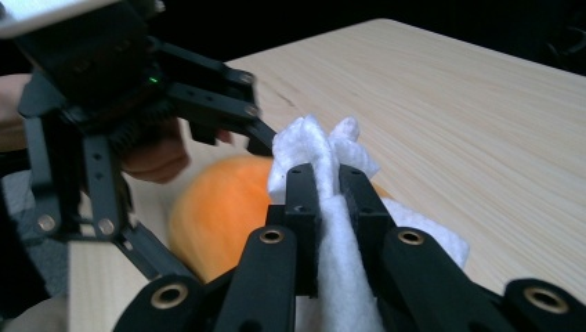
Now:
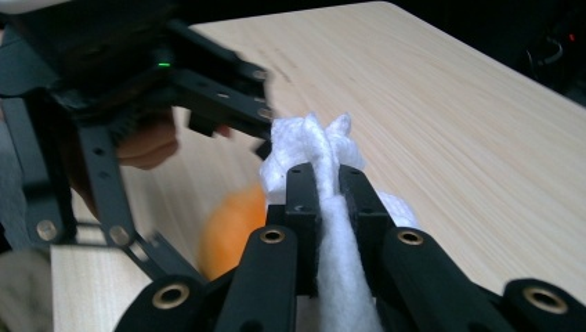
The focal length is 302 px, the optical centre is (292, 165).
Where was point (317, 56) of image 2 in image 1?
[318, 78]
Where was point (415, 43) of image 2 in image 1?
[416, 51]
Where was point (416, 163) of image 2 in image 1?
[428, 166]
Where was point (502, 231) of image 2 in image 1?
[531, 225]
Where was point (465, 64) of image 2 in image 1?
[470, 63]
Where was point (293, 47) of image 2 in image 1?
[295, 74]
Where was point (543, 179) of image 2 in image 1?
[573, 164]
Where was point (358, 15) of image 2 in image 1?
[357, 36]
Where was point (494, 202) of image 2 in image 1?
[518, 195]
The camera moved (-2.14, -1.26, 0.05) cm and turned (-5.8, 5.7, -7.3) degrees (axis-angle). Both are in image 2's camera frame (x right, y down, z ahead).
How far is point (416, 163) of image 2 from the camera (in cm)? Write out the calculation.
In image 1: (428, 166)
Lens distortion: small
Without the rotation = (428, 166) rotated by (5.8, -5.7, 7.3) degrees = (394, 151)
Shift in x = 394 - 416 = -22 px
Pixels from centre = 394 - 292 = 102 px
Depth = (focal length × move right - pixels from centre × move ahead) / shift = (302 × (-2.14) - 102 × 0.05) / (-22) = (-646.28 - 5.1) / (-22) = -651.38 / (-22) = 29.6 cm
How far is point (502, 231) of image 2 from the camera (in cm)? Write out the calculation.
In image 1: (531, 225)
Lens distortion: small
Without the rotation = (531, 225) rotated by (5.8, -5.7, 7.3) degrees = (475, 216)
Shift in x = 475 - 502 = -27 px
Pixels from centre = 475 - 292 = 183 px
Depth = (focal length × move right - pixels from centre × move ahead) / shift = (302 × (-2.14) - 183 × 0.05) / (-27) = (-646.28 - 9.15) / (-27) = -655.43 / (-27) = 24.3 cm
